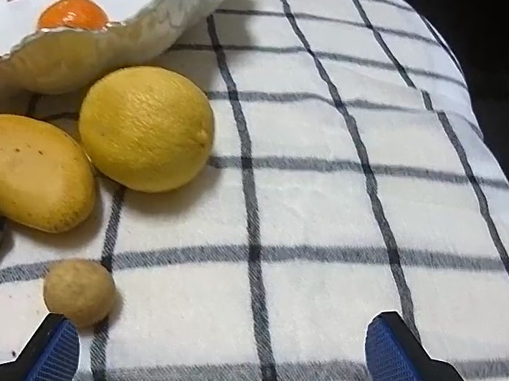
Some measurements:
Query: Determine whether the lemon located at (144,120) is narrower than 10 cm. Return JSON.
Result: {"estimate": true}
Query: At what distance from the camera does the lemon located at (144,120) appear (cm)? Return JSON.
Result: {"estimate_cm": 16.9}
